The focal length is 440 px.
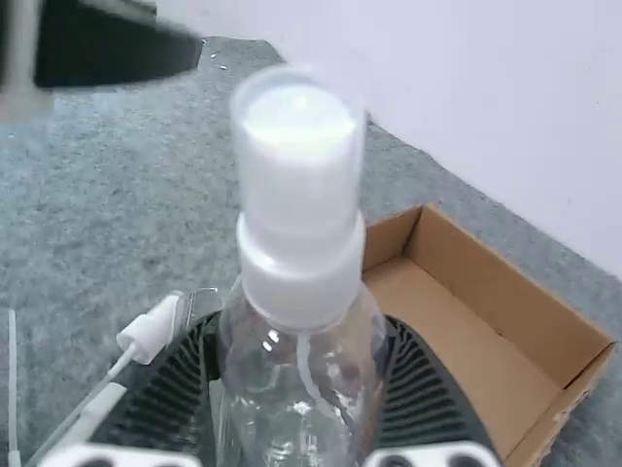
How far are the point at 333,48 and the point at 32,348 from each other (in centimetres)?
51.8

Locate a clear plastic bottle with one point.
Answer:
[291, 384]

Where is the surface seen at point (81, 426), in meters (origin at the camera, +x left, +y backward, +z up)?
(0.104, -0.192, -0.084)

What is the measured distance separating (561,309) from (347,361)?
238 mm

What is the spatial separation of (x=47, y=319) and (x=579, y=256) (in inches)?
18.13

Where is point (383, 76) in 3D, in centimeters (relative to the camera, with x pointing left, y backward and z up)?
(-8.1, -56.0, 20.1)

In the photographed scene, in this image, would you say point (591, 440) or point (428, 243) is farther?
point (428, 243)

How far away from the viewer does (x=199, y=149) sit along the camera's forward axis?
0.411m

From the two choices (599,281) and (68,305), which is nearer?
(68,305)

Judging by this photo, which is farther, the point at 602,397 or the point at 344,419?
the point at 602,397

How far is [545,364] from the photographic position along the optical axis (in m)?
0.299

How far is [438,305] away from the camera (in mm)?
331

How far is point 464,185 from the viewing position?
0.512 m

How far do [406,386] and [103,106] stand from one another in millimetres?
429

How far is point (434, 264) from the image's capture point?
0.348 meters

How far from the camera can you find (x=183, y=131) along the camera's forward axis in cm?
42.6

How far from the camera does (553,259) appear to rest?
1.400 ft

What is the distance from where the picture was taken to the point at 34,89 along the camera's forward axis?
0.109 m
